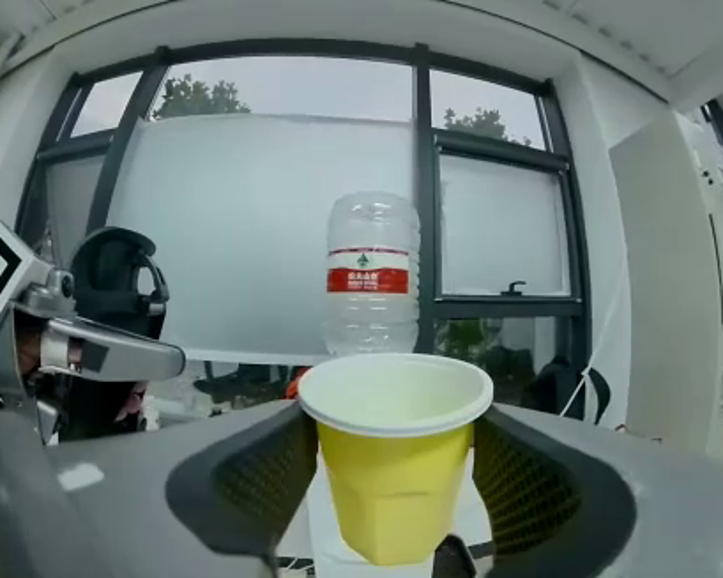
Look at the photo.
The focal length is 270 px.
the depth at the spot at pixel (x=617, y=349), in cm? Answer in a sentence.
The estimated depth of the spot at pixel (x=617, y=349) from the camera is 84.7 cm.
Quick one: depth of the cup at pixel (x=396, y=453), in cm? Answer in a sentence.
In this image, the depth of the cup at pixel (x=396, y=453) is roughly 9.3 cm.
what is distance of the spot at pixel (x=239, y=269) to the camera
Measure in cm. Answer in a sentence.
The spot at pixel (x=239, y=269) has a depth from the camera of 115.0 cm.
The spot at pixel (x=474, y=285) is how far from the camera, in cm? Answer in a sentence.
From the viewpoint of this photo, the spot at pixel (x=474, y=285) is 114.9 cm away.
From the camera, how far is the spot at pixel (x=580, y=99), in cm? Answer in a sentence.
The image puts the spot at pixel (x=580, y=99) at a depth of 100.1 cm.
